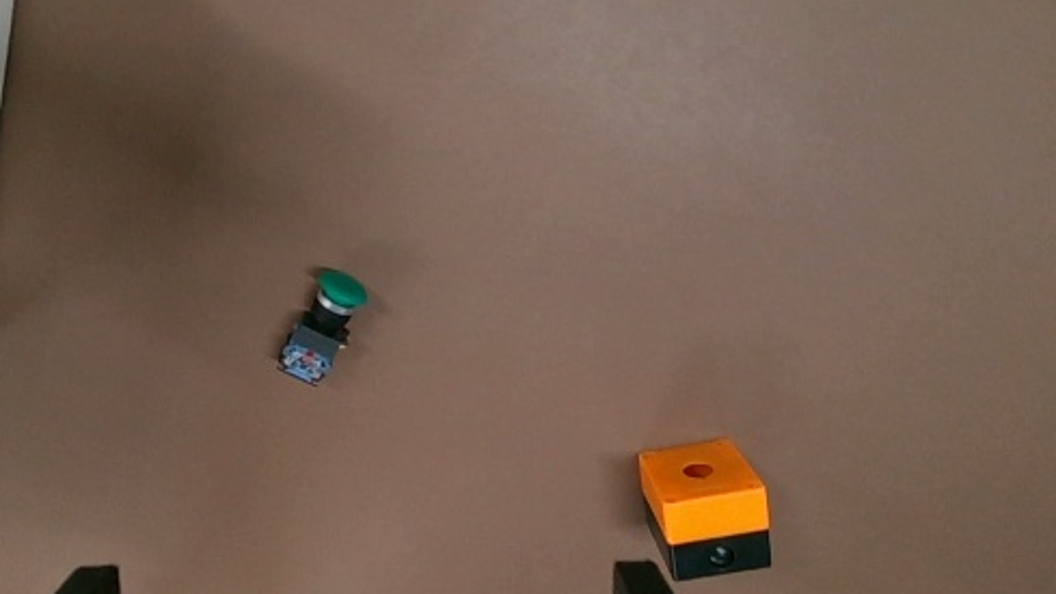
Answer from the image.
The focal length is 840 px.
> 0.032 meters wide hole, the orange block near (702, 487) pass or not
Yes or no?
No.
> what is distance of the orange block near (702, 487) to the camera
0.591 meters.
